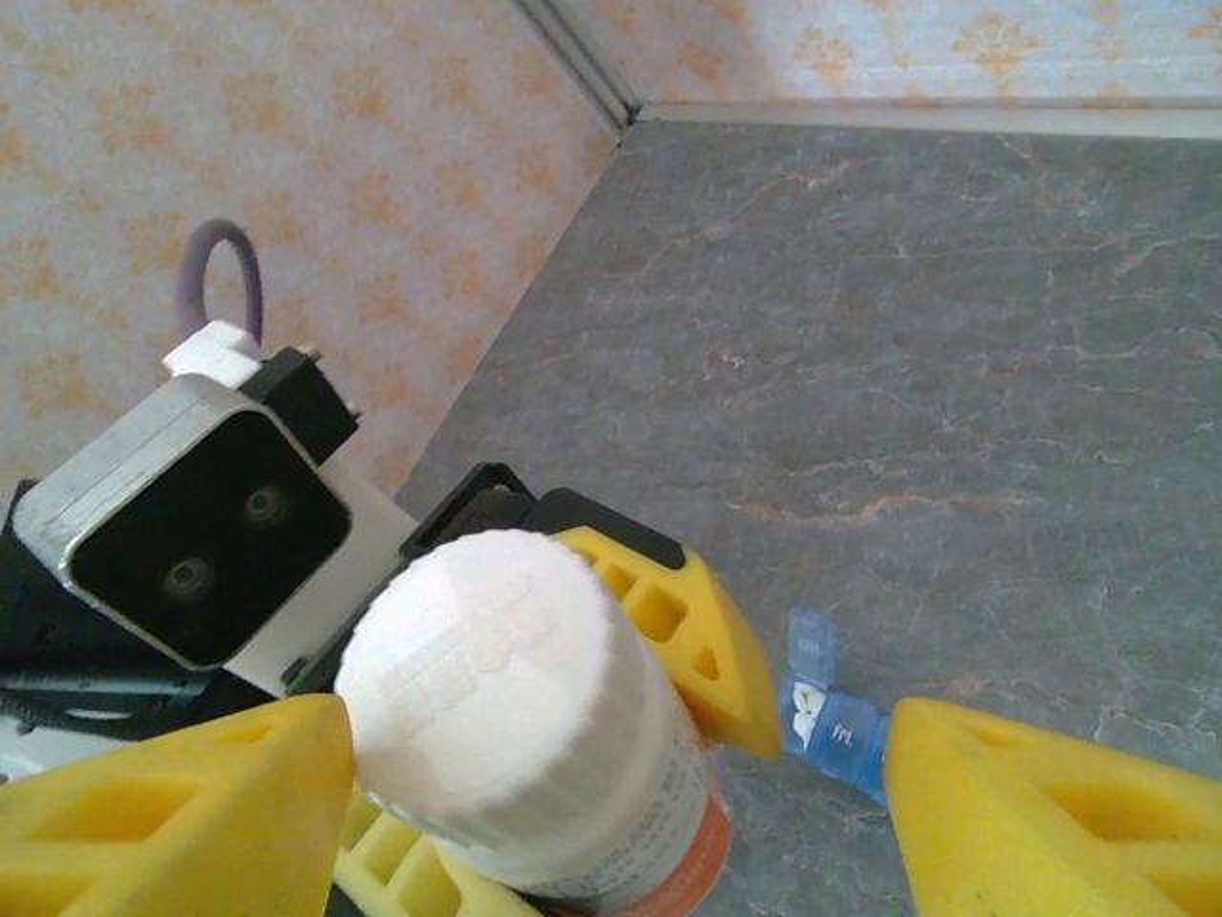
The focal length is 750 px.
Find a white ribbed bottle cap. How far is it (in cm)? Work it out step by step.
Pixel: (489, 682)
Endpoints: (414, 822), (579, 555)
Apparent size = √((579 - 414)² + (822 - 555)²) = 314 px
Actual size ≈ 3.9 cm
Depth = focal length · actual size / apparent size = 750 · 3.9 / 314 = 9.3 cm
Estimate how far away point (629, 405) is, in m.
0.611
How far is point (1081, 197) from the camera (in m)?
0.457
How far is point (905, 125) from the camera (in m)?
0.571
